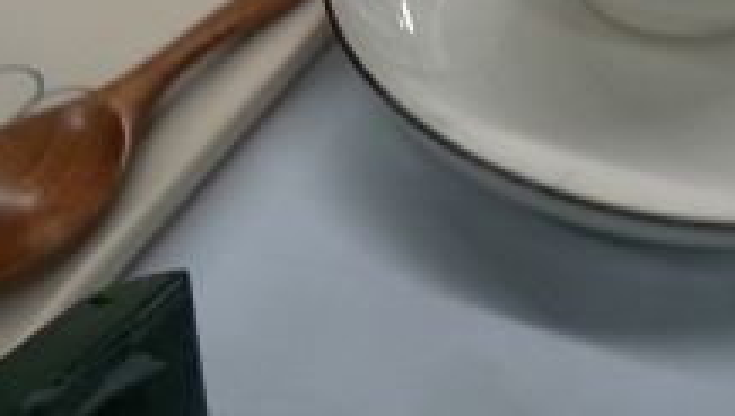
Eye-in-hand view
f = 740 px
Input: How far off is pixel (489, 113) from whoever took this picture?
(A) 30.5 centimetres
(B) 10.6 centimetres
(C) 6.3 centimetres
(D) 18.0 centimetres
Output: (D)
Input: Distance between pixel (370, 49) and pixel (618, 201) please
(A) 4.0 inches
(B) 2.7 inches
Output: (B)
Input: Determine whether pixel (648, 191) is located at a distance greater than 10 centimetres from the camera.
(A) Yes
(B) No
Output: (A)
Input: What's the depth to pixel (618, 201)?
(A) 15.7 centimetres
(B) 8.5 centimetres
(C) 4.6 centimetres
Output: (A)
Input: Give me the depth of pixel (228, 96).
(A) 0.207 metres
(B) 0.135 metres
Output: (A)
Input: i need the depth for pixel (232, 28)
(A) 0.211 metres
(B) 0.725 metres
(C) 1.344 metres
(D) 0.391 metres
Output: (A)
